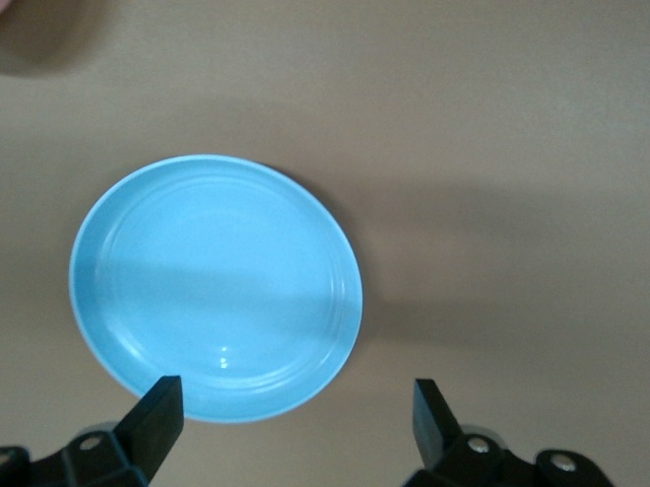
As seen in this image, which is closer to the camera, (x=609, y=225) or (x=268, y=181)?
(x=268, y=181)

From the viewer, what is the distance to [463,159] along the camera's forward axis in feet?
0.862

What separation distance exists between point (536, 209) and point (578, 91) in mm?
79

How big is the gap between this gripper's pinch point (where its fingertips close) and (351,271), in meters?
0.114

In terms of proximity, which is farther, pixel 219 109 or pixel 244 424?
pixel 244 424

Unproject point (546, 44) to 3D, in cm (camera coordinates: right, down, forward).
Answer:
(13.7, -12.5, 24.3)

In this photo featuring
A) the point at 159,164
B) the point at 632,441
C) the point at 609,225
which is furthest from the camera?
the point at 632,441

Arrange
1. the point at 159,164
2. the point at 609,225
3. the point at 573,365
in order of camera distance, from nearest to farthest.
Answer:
the point at 159,164 → the point at 609,225 → the point at 573,365

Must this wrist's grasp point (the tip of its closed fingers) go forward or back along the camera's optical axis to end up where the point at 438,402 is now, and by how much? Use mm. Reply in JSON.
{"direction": "back", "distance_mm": 37}

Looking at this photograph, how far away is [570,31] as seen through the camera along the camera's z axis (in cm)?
24.1

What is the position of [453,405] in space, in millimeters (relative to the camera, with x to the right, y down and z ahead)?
(103, 131, 318)

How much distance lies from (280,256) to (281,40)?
0.139 m

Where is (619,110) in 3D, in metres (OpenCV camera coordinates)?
(0.190, -0.088, 0.254)

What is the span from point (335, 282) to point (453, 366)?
0.397ft

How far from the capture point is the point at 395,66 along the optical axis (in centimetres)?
24.6

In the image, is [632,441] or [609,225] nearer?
[609,225]

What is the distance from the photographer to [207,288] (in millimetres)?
283

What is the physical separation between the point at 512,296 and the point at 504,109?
0.441 ft

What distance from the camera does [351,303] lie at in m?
0.274

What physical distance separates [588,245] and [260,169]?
236 mm

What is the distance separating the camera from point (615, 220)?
0.274m

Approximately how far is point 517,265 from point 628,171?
9.5cm

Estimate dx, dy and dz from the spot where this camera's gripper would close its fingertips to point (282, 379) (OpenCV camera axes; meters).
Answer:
(-0.023, 0.043, 0.134)

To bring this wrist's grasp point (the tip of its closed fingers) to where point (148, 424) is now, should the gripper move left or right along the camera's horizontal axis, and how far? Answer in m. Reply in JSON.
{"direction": "left", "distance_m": 0.045}

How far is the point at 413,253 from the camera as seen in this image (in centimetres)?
28.1

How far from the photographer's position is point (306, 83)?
0.818 feet

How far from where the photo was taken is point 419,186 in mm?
268
